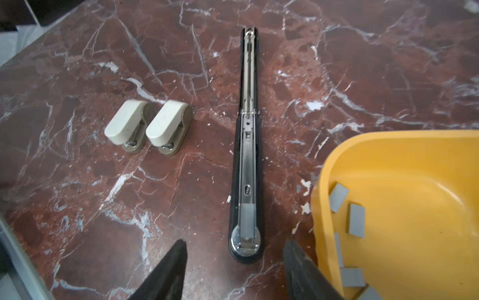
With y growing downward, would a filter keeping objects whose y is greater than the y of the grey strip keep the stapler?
no
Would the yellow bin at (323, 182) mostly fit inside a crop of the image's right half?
yes
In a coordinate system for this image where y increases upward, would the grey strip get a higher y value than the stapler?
no
